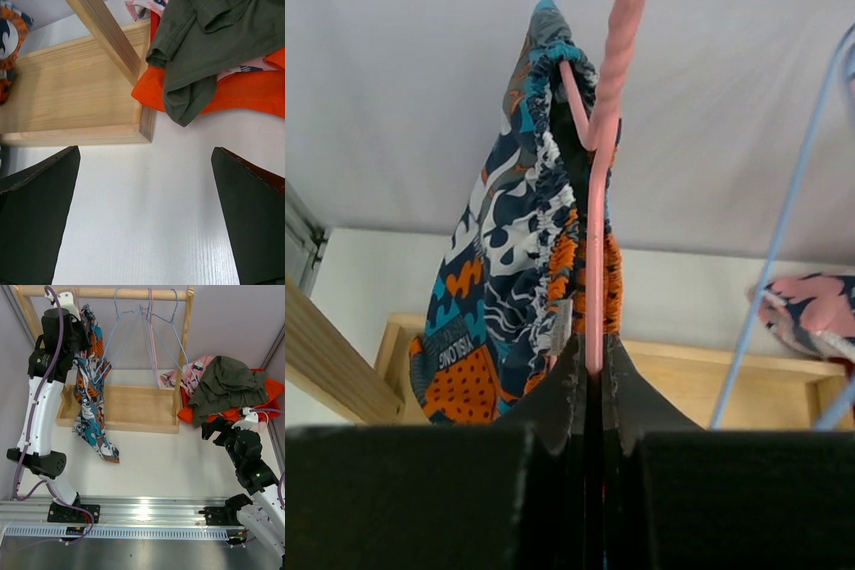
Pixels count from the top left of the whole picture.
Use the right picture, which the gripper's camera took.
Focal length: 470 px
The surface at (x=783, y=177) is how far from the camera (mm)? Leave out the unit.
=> 526
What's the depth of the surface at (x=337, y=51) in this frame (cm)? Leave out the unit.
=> 42.5
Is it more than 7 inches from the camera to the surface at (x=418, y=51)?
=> yes
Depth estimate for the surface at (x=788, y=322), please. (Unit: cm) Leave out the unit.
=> 60.4
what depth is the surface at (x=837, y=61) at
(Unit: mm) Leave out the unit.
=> 385
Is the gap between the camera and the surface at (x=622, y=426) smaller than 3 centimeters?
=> no
